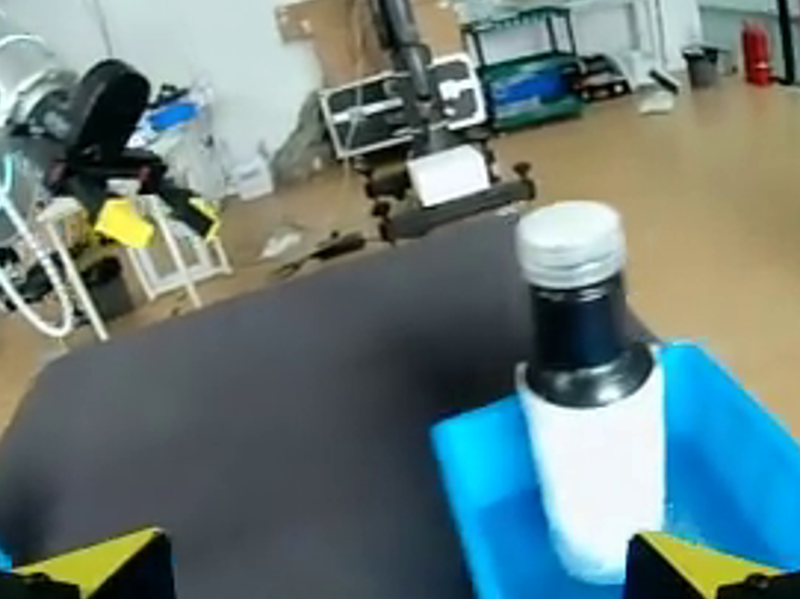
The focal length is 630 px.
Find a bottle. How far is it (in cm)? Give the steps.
Position in the image: (594, 379)
Endpoints: (524, 407), (662, 375)
Size in pixels = √((662 - 524)² + (407 - 375)²) = 142 px
Actual size ≈ 6.3 cm
Depth = focal length × actual size / size in pixels = 630 × 6.3 / 142 = 28.0 cm
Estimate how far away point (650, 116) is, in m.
3.527
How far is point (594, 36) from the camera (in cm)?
422.8
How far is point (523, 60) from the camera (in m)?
3.996
